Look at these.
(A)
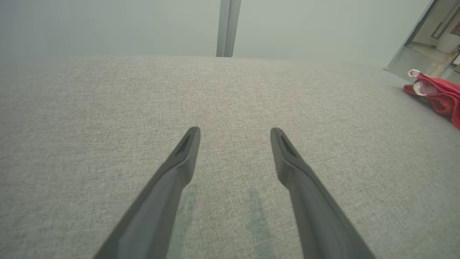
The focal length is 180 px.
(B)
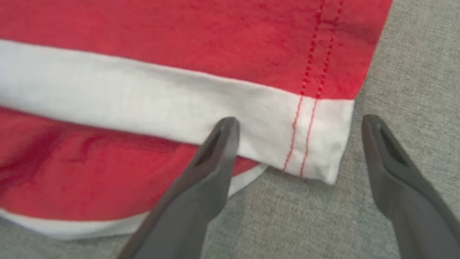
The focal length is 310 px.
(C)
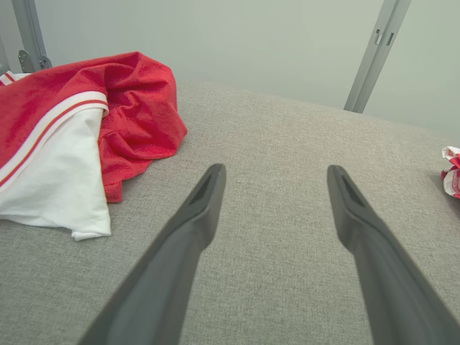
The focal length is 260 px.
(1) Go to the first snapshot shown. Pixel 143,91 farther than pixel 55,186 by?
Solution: Approximately 9.5 centimetres
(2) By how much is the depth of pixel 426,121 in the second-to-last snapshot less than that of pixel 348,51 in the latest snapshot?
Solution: 56.2 centimetres
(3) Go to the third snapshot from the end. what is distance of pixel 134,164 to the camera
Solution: Approximately 13.6 centimetres
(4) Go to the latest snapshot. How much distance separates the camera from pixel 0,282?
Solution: Approximately 19.0 centimetres
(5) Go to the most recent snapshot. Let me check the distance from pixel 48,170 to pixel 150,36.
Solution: Approximately 68.9 centimetres
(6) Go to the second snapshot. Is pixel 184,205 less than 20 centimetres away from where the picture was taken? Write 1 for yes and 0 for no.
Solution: 1
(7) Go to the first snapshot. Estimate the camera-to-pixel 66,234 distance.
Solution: Approximately 9.7 centimetres
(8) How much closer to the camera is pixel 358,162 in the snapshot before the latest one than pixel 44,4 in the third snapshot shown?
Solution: 64.5 centimetres
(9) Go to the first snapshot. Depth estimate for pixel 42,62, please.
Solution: Approximately 24.2 centimetres
